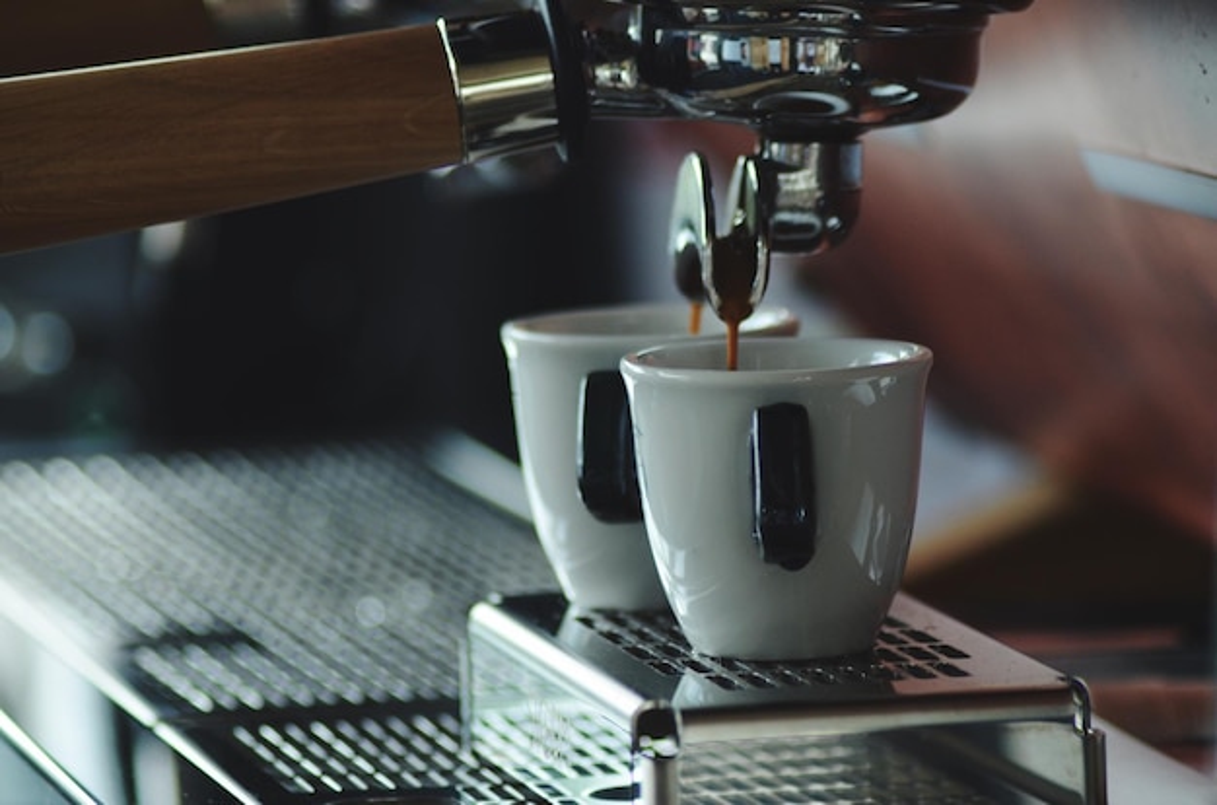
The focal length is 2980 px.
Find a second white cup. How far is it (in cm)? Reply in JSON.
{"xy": [595, 440], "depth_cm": 62.7}
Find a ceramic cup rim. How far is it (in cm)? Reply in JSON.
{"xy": [776, 360], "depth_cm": 61.9}
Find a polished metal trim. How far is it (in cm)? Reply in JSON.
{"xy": [502, 82], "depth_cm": 59.7}
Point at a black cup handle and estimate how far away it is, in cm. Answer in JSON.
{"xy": [784, 485], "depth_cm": 57.0}
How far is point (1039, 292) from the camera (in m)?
0.767
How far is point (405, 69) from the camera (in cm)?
59.1
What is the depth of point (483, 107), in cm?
59.5
